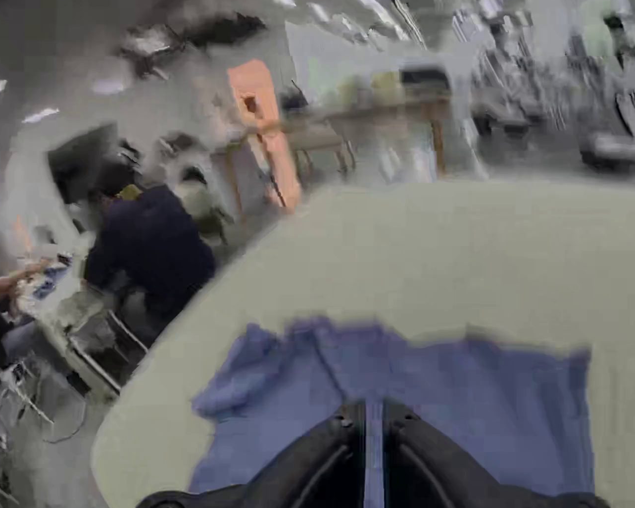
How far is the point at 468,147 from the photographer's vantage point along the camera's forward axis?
7.544 feet

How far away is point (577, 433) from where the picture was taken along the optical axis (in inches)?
6.14

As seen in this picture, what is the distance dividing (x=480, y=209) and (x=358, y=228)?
0.936 ft

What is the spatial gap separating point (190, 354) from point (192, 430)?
155 mm

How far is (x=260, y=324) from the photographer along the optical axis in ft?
1.535

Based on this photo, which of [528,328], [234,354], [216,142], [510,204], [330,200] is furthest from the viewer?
[216,142]

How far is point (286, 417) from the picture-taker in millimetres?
305

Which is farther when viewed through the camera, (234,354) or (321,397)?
(234,354)

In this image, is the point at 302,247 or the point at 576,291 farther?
the point at 302,247

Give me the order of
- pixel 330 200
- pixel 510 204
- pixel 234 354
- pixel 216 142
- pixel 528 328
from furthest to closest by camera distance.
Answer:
1. pixel 216 142
2. pixel 330 200
3. pixel 510 204
4. pixel 234 354
5. pixel 528 328

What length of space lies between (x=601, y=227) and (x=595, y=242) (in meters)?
0.074

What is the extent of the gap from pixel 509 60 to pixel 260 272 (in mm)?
3648

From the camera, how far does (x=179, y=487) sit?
259 millimetres

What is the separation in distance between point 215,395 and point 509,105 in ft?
12.687

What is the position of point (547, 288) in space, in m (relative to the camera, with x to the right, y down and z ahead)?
(0.342, 0.046, 0.322)

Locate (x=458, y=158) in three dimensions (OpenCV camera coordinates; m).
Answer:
(1.168, -0.855, 2.125)

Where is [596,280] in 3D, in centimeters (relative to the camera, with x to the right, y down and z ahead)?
(43.8, 3.2, 29.1)

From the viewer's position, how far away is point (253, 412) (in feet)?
1.075

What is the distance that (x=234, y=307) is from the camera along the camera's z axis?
530 mm

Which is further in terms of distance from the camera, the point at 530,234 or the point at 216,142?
the point at 216,142

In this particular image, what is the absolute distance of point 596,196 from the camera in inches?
18.29

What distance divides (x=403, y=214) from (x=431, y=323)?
1.106 ft

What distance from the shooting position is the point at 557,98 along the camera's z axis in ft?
8.582
